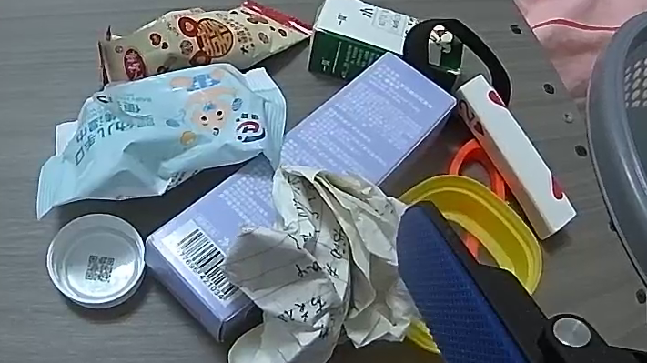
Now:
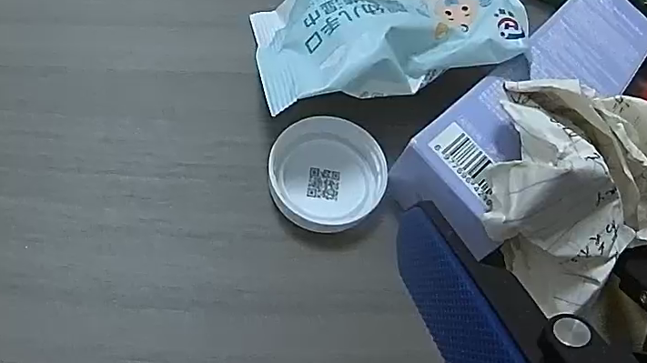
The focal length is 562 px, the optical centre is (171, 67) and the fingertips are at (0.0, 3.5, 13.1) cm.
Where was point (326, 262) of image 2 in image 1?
[97, 331]
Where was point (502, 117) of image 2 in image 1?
[241, 211]
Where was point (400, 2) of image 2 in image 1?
[153, 116]
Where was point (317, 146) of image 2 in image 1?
[96, 238]
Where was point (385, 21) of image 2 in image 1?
[128, 137]
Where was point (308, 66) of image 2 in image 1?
[72, 177]
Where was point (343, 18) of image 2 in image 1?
[99, 135]
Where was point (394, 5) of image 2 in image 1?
[145, 119]
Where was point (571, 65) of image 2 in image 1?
[331, 151]
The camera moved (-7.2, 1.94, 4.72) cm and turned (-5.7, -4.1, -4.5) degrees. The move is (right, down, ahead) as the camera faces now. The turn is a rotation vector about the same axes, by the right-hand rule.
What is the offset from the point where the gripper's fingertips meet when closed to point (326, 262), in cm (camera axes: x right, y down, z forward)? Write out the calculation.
In image 1: (97, 331)
Lens distortion: too large to triangulate
Depth by eye ~ 16.9 cm
Right of the camera ~ 5.0 cm
Down from the camera ~ 6.3 cm
From the fingertips = (right, down, depth) - fingertips = (5.0, 6.3, 16.9) - (0.0, 3.5, 13.1) = (5.0, 2.8, 3.8) cm
Between the fingers? no
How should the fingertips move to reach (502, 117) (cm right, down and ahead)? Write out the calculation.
In image 1: (241, 211)
Lens distortion: too large to triangulate
Depth by eye ~ 16.1 cm
Right of the camera ~ 10.9 cm
Down from the camera ~ 1.6 cm
From the fingertips = (right, down, depth) - fingertips = (10.9, 1.6, 16.1) - (0.0, 3.5, 13.1) = (10.9, -1.9, 3.0) cm
Between the fingers? no
